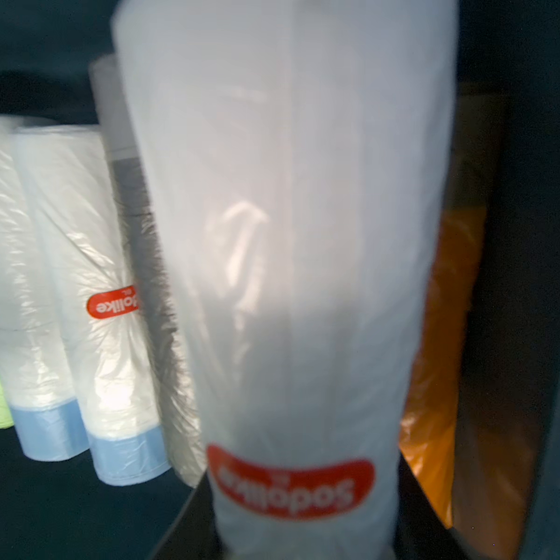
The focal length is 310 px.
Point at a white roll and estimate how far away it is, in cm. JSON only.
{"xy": [59, 154], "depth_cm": 10.9}
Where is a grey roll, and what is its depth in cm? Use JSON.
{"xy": [180, 423], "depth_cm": 12.6}
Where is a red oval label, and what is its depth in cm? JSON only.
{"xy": [109, 304], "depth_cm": 12.2}
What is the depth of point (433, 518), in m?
0.058
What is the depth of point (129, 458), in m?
0.139
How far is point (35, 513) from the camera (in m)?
0.186
